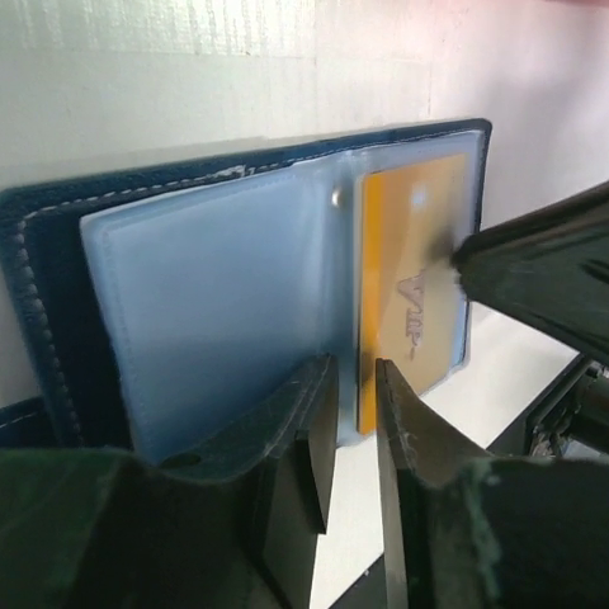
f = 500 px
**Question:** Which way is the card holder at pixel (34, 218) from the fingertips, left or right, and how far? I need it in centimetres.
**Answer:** left by 4.9 centimetres

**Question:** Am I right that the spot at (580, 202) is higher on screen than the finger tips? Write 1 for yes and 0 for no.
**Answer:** 1

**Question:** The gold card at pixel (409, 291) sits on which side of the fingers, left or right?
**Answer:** right

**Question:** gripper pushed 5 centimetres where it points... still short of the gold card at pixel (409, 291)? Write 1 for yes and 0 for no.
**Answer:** 0

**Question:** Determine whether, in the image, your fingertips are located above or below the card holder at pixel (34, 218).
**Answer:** below

